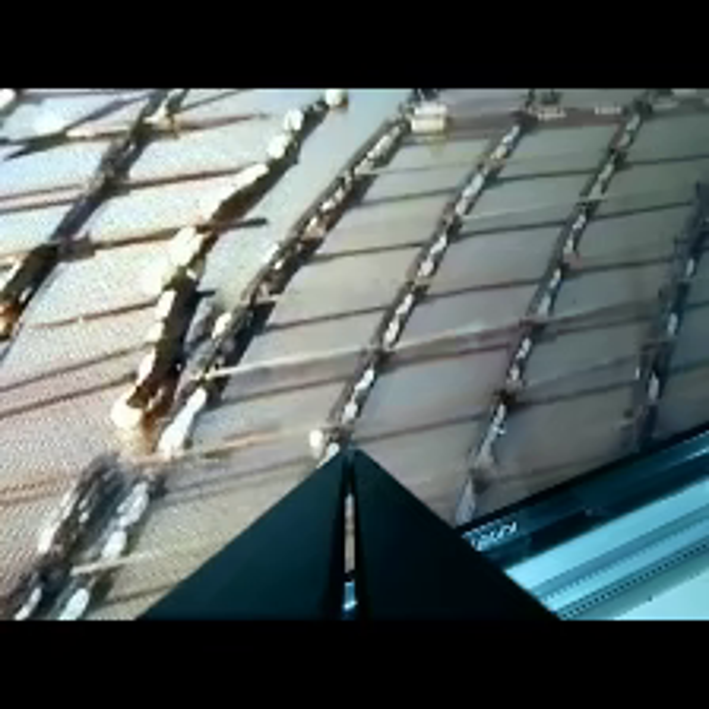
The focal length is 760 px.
**Question:** Point (257, 482) is how far from the camera in millimeters? Leave out the unit.
**Answer:** 304

**Question:** Quick sanity check: point (425, 457) more than 780 millimeters out from the camera? Write 1 for yes and 0 for no.
**Answer:** 0

**Question:** How far off is point (83, 413) from whoever took this picture in millimeters? Leave out the unit.
**Answer:** 282

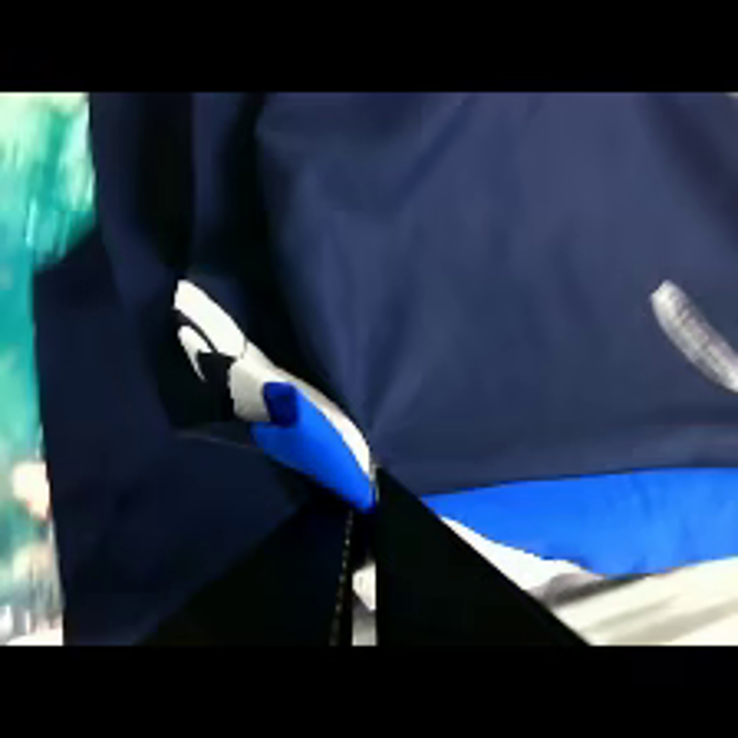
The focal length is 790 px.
**Question:** Point (630, 601) is how far from the camera in millimeters? Leave out the unit.
**Answer:** 451

**Question:** Quick sanity check: point (44, 611) more than 500 millimeters out from the camera? Write 1 for yes and 0 for no.
**Answer:** 0

**Question:** How far off is point (611, 591) from whoever took this picture in millimeters? Leave out the unit.
**Answer:** 443

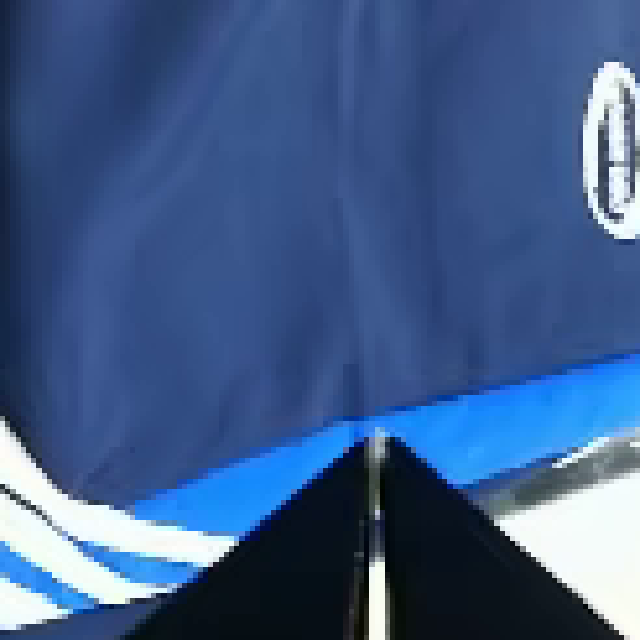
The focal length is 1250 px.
**Question:** Point (54, 444) is how far from the camera in millimeters? Leave out the unit.
**Answer:** 297

**Question:** Quick sanity check: point (398, 231) more than 800 millimeters out from the camera? Write 1 for yes and 0 for no.
**Answer:** 0

**Question:** How far off is point (111, 361) from whoever took this picture in millimeters? Leave out the unit.
**Answer:** 299

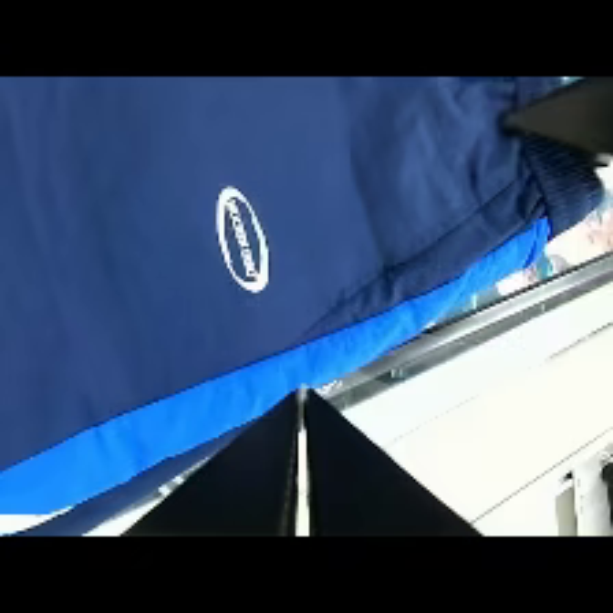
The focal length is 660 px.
**Question:** Point (562, 496) is how far from the camera in millimeters? Leave out the unit.
**Answer:** 533

**Question:** Quick sanity check: point (510, 461) more than 200 millimeters out from the camera? Write 1 for yes and 0 for no.
**Answer:** 1

**Question:** How far off is point (504, 499) from whoever took this picture in millimeters? Leave out the unit.
**Answer:** 495

